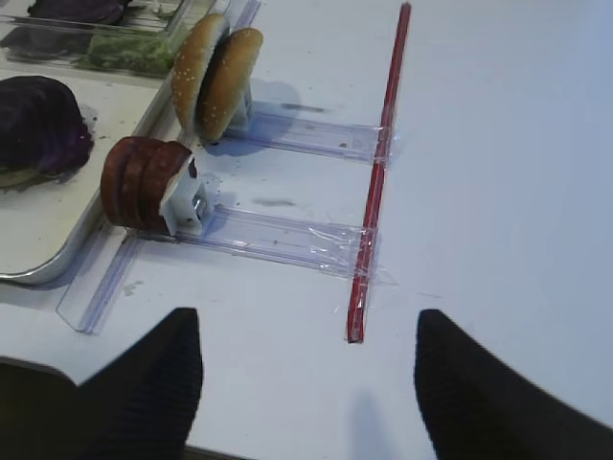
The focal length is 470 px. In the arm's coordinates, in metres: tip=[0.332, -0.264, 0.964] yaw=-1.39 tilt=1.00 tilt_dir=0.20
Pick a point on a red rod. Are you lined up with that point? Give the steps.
Red rod: pixel (356, 315)
Where the gripper would land, going straight down: (313, 456)
Gap right in the picture: about 0.028 m
Gap up in the picture: about 0.082 m
Picture right, in the arm's axes = (cos(yaw), sin(yaw)) = (cos(-1.39), sin(-1.39)) = (0.180, -0.984)
Picture up, in the arm's axes = (-sin(yaw), cos(yaw)) = (0.984, 0.180)
Move = gap right * picture right + gap up * picture up = 0.028 * (0.180, -0.984) + 0.082 * (0.984, 0.180) = (0.086, -0.013) m
Goal = tip + move = (0.332, -0.264) + (0.086, -0.013) = (0.418, -0.277) m
Length of the move = sqrt(0.086^2 + (-0.013)^2) = 0.087 m
Lined up (within 0.02 m)? 0.087 >= 0.02, so no
